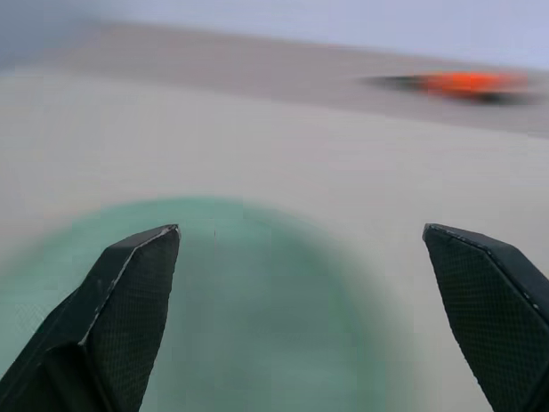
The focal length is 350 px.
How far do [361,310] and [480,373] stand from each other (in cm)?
9.5

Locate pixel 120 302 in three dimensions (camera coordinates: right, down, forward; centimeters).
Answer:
(-2.9, 1.8, 6.6)

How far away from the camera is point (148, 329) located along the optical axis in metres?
0.077

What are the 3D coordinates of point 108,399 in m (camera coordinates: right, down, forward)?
(-0.029, 0.034, 0.061)

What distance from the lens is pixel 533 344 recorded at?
2.38 inches

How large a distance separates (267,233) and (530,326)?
0.153 metres

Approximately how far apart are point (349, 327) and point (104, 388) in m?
0.118

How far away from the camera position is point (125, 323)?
6.7 centimetres

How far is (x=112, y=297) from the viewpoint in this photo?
6.4 centimetres

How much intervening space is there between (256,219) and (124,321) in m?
0.151

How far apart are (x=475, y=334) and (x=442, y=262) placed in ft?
0.066

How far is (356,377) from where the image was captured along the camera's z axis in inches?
5.50

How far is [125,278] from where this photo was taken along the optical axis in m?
0.068

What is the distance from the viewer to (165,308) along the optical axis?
8.8 centimetres

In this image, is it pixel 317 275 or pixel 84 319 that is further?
pixel 317 275

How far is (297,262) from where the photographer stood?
0.619ft

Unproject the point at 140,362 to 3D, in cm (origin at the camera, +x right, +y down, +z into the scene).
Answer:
(-2.8, 3.2, 7.2)

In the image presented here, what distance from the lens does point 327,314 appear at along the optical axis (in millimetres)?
164
